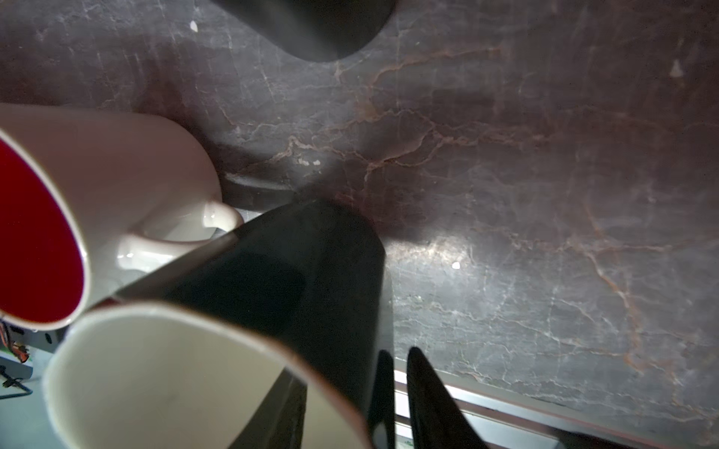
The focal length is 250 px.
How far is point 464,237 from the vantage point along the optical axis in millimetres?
146

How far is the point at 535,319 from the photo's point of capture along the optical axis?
0.504 feet

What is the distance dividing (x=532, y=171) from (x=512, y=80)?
0.044m

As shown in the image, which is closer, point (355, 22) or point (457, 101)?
point (355, 22)

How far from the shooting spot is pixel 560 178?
0.425 ft

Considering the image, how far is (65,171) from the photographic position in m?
0.086

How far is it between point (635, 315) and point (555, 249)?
0.197ft

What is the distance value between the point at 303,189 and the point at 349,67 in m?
0.068

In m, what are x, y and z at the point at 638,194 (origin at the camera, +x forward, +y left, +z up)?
(0.126, -0.142, 0.011)

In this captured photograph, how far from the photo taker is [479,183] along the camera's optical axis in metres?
0.137

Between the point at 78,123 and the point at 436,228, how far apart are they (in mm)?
171

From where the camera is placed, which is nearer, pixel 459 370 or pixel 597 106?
pixel 597 106

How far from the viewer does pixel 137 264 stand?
104 mm

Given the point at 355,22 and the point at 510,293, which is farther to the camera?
the point at 510,293

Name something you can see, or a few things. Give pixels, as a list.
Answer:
- teal mug (311, 272)

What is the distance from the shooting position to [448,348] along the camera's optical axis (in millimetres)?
170

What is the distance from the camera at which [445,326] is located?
16.5 centimetres

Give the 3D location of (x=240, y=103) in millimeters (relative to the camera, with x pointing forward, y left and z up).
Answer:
(146, 66, 62)
